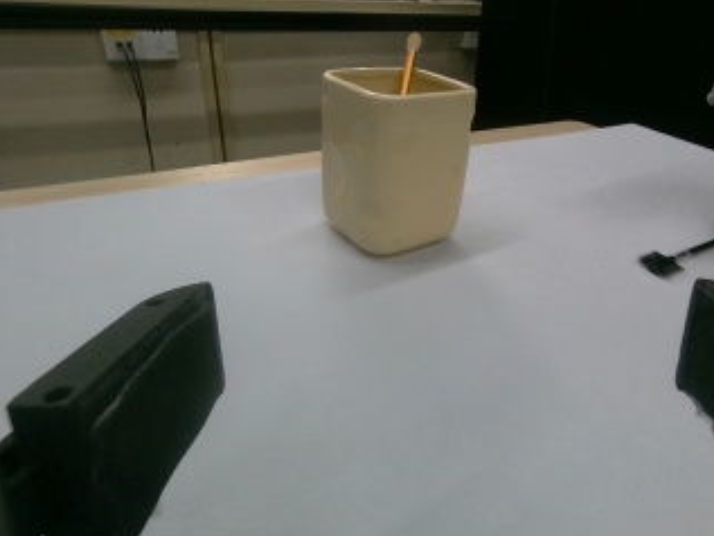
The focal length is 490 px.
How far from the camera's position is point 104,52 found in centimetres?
125.2

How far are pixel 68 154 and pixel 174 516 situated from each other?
1.366 metres

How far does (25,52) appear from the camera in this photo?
117.8 centimetres

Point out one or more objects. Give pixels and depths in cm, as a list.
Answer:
- cup (397,156): 29.3 cm

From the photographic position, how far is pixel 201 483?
19.3 centimetres

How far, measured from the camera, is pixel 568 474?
19.4cm

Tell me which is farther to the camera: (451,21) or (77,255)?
(451,21)

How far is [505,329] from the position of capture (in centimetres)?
27.3

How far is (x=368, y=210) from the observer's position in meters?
0.316

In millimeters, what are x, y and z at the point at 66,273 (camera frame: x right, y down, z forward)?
(-177, 3, 315)

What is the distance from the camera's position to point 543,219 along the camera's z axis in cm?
39.9

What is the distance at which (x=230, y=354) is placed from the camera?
255 millimetres

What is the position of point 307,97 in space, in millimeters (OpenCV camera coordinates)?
(-156, -547, 1591)

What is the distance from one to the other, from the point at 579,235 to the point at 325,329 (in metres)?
0.230

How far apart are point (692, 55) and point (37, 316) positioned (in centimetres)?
125.5

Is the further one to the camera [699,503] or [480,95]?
[480,95]

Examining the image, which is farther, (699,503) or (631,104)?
(631,104)

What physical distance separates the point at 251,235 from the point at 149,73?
1175mm
